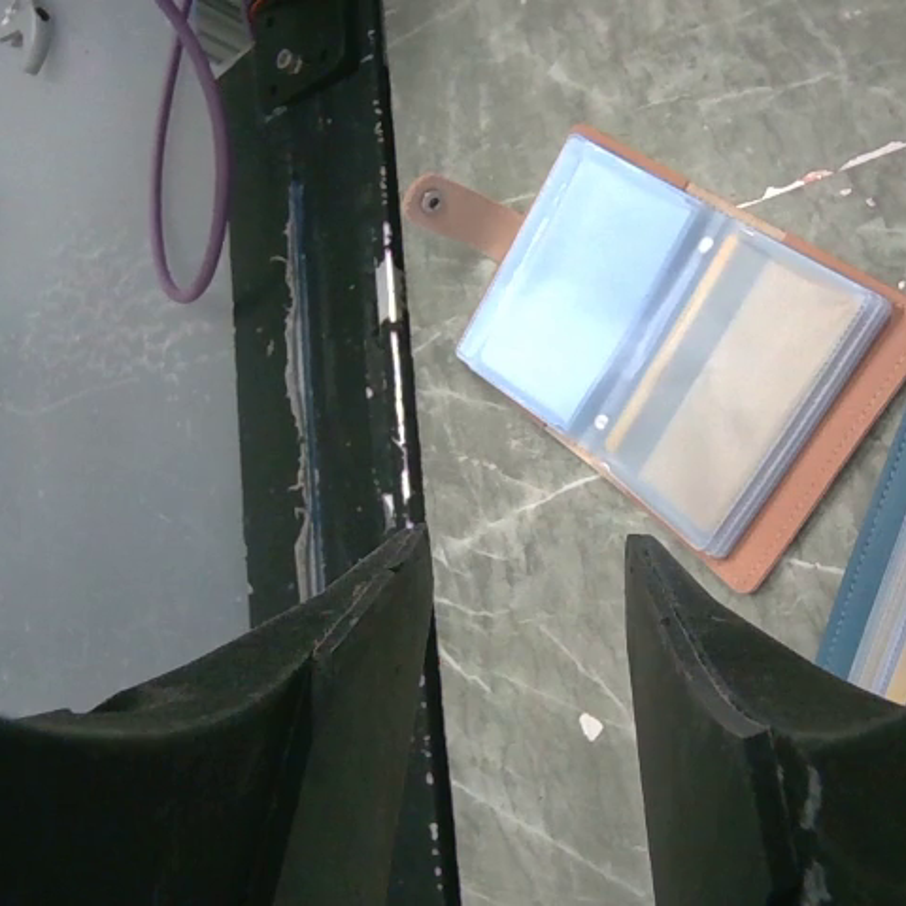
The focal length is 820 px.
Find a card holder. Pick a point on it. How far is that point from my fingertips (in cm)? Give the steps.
Where the fingertips would meet: at (523, 552), depth ≈ 14.9 cm
Card holder: at (631, 340), depth ≈ 28.8 cm
Ahead = object depth − fingertip depth = 28.8 − 14.9 = 13.9 cm
Right of the fingertips ≈ 3.3 cm
Down from the fingertips ≈ -5.7 cm
Straight-line distance = √(ahead² + right² + down²) = √(13.9² + 3.3² + (-5.7)²) = 15.4 cm
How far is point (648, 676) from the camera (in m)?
0.103
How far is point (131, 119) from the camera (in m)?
0.531
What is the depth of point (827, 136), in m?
0.264
